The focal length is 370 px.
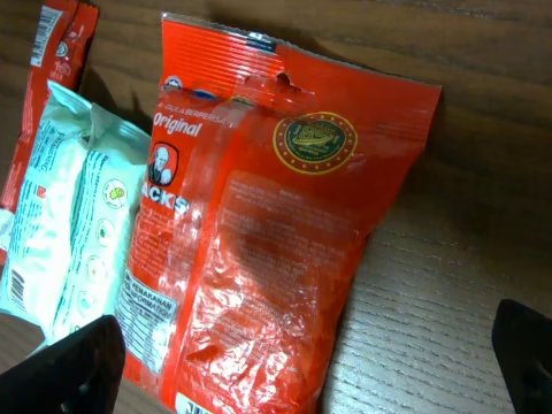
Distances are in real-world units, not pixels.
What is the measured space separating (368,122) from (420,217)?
0.040m

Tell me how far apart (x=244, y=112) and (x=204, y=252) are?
0.174 ft

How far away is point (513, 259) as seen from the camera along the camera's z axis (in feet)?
0.396

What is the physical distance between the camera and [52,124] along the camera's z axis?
0.183 meters

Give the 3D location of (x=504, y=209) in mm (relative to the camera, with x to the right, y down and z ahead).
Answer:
(78, 1, 122)

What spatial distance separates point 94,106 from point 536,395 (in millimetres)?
193

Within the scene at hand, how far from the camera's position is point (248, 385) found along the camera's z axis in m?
0.130

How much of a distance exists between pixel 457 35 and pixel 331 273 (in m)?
0.095

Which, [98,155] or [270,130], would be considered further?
[98,155]

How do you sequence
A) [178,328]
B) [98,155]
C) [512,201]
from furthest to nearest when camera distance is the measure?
1. [98,155]
2. [178,328]
3. [512,201]

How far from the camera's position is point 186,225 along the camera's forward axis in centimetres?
13.8

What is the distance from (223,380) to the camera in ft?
0.437

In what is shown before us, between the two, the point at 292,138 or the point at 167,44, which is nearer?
the point at 292,138

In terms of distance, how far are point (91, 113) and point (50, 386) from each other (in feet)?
0.441

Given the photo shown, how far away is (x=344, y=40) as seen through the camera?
0.477 feet

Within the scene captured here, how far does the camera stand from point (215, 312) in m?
0.136

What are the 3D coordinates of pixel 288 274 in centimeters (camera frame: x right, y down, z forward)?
(0.4, 2.2, 12.4)

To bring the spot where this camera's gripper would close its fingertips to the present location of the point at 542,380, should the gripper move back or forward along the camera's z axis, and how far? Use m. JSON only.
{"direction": "back", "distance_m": 0.017}

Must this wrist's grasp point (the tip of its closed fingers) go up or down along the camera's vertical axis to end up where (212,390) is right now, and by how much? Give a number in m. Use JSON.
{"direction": "down", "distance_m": 0.031}

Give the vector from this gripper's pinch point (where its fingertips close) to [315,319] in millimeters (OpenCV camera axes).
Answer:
(7, 3, 28)

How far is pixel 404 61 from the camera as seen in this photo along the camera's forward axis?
5.34 inches

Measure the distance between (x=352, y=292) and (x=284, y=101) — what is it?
0.078m

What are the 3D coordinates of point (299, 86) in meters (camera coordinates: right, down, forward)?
(0.009, -0.045, 0.139)

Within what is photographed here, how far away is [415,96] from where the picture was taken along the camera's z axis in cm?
12.8

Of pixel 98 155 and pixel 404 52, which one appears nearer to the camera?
pixel 404 52

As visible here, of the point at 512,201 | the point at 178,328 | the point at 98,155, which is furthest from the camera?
the point at 98,155

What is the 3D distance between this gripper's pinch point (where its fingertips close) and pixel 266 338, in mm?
35
